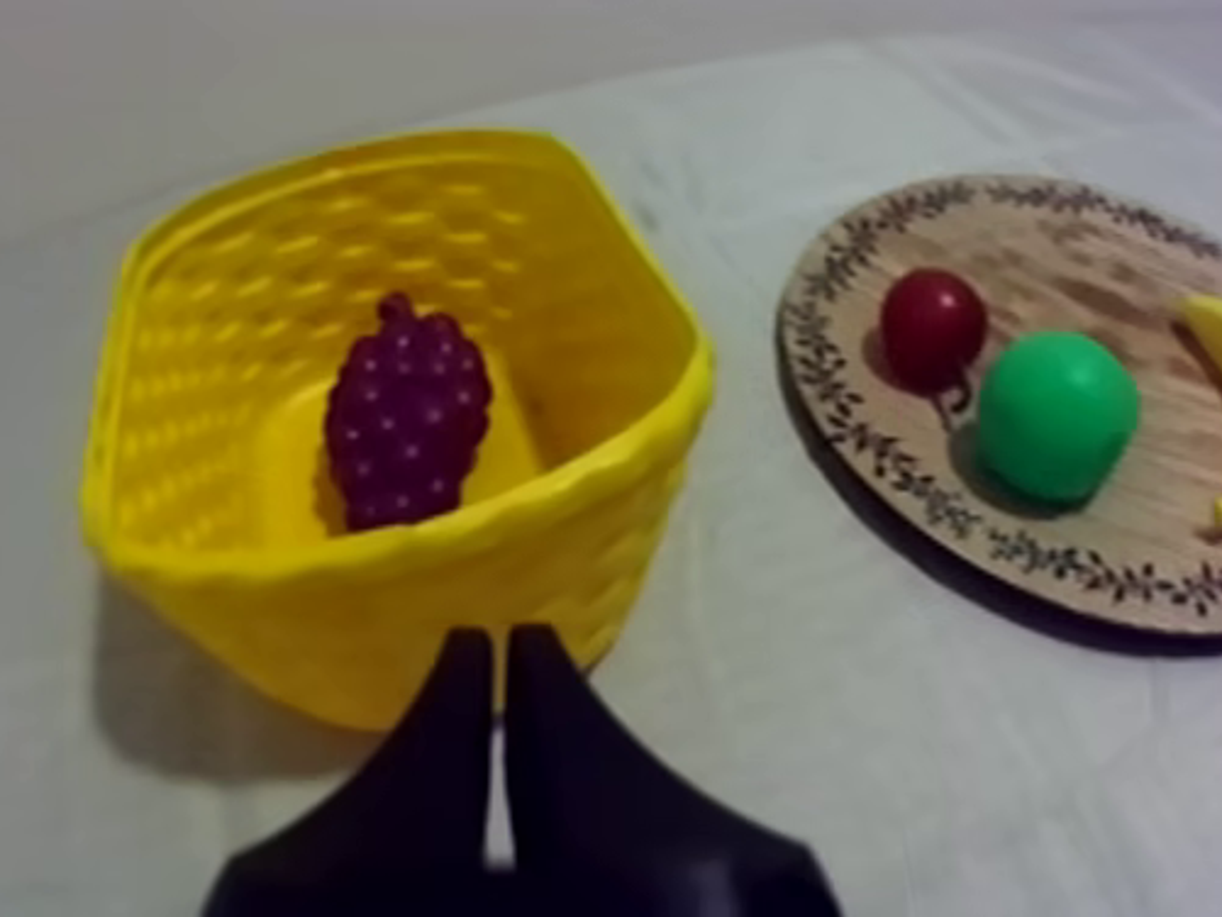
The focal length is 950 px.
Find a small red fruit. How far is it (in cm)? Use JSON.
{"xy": [932, 325], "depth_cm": 36.7}
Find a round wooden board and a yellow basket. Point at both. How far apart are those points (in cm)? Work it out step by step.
Round wooden board: pixel (1093, 235), depth ≈ 44.4 cm
Yellow basket: pixel (267, 610), depth ≈ 23.9 cm
Difference across the image ≈ 44.3 cm
Depth difference = 44.4 − 23.9 = 20.5 cm
Distance = √(difference across the image² + depth difference²) = √(44.3² + 20.5²) = 48.8 cm
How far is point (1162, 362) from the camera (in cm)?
37.6
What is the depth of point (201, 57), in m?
0.59
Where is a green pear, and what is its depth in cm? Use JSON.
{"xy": [1057, 418], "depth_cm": 30.3}
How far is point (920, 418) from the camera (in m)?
0.37
